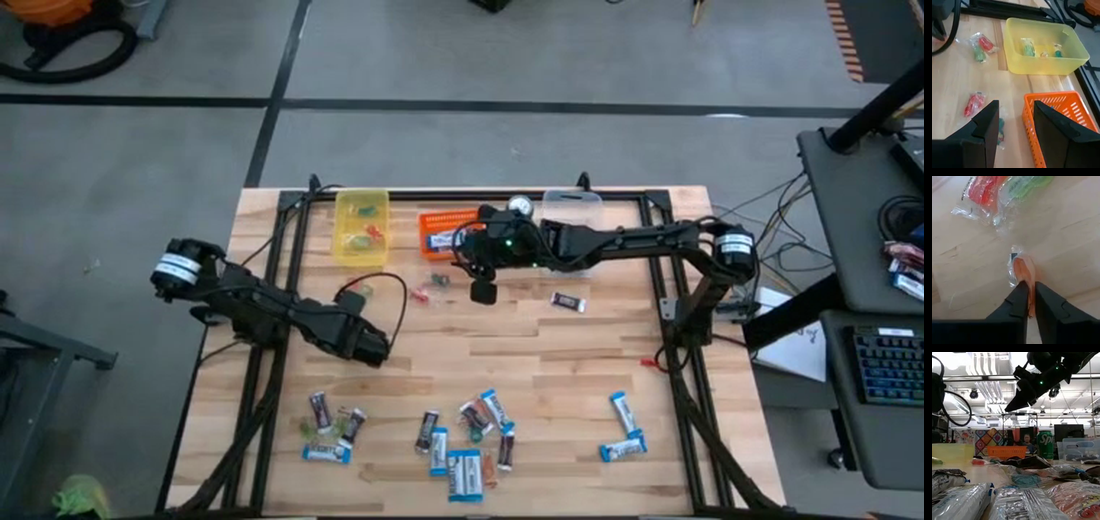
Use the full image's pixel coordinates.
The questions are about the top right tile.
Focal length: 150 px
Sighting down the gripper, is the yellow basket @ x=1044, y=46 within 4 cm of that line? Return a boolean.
false
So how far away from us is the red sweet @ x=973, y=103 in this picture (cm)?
27.7 cm
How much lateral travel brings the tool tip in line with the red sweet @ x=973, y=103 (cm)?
left: 6.9 cm
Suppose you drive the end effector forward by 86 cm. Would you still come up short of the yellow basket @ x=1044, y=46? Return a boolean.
false
